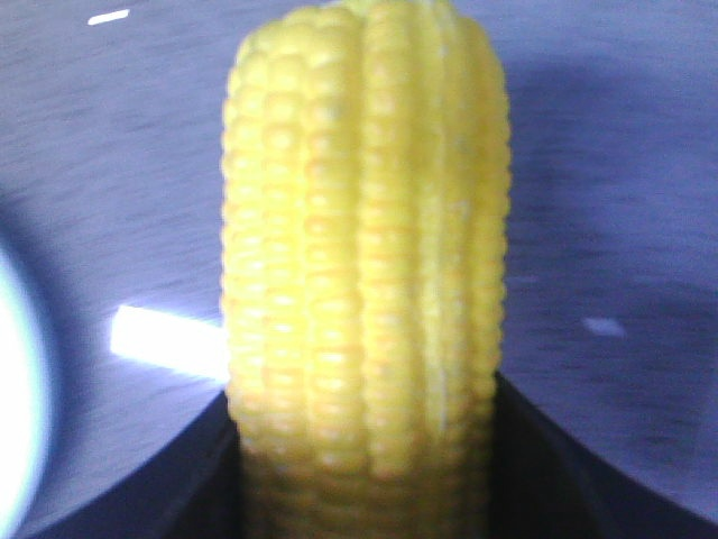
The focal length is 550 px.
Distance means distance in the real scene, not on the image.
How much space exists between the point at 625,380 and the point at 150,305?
172 millimetres

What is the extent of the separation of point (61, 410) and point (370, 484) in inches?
6.97

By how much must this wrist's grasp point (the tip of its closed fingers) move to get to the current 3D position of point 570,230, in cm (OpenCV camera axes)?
(7.2, -4.1, 7.7)

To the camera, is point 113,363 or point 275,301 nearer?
point 275,301

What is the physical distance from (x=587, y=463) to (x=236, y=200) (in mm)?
63

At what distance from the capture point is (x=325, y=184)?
0.080 m

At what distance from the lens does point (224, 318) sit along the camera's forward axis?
91 mm

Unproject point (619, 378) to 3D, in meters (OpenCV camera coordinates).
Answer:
(0.091, 0.042, 0.192)

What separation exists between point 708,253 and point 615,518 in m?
0.159

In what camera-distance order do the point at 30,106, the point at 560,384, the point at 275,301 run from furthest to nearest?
the point at 30,106, the point at 560,384, the point at 275,301

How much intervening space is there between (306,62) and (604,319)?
151 millimetres

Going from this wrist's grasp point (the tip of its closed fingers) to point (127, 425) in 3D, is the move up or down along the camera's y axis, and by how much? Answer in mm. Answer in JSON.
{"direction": "down", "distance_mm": 31}

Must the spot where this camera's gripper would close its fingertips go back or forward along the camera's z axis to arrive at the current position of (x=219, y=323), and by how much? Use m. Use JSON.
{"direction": "forward", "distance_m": 0.090}

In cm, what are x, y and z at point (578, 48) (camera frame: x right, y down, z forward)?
(7.7, -7.2, 19.4)

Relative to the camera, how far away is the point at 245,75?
0.296ft

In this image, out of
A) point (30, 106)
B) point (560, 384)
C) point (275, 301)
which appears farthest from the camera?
point (30, 106)

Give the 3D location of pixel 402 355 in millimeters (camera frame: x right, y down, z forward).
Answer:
(7, 14, 79)

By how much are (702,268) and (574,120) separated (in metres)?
0.066

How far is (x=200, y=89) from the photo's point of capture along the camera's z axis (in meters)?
0.207

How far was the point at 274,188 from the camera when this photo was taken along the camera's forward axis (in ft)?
0.273

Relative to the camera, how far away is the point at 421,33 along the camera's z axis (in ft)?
0.285

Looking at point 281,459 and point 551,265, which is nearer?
point 281,459

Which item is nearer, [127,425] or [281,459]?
[281,459]

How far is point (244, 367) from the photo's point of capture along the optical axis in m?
0.085

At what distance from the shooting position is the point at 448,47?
0.286ft

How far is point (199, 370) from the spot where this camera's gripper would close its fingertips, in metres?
0.110

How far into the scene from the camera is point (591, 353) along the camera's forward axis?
19.3cm
